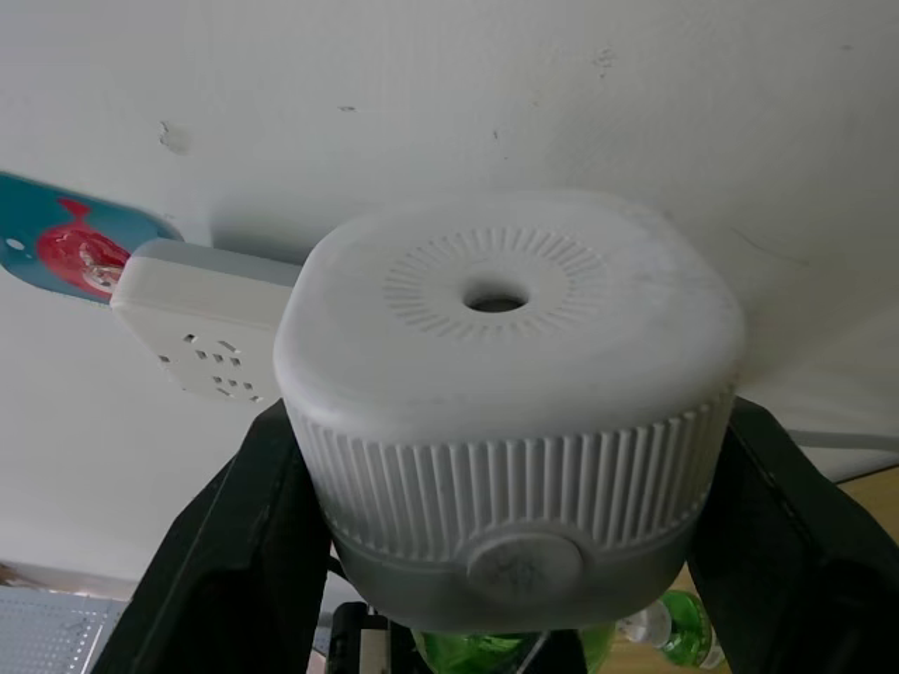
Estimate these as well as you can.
Operator: If the true camera distance of the green bottle at (694, 649) were mistakenly recorded as the distance of the mosquito repellent heater, would the recorded value for the mosquito repellent heater be too low or too high?
Robot: Too high
Operator: If the two objects were slid sideways until they lined up along the camera's line of sight, which would be blocked from view, the mosquito repellent heater or the green bottle at (694, 649)?
Robot: The green bottle
Operator: Which has fewer pixel columns between it and the image's right edge: the green bottle at (694, 649) or the mosquito repellent heater?
Robot: The green bottle
Operator: Reading the picture like a line of English text, which of the mosquito repellent heater or the green bottle at (694, 649) would you reach last?
Robot: The green bottle
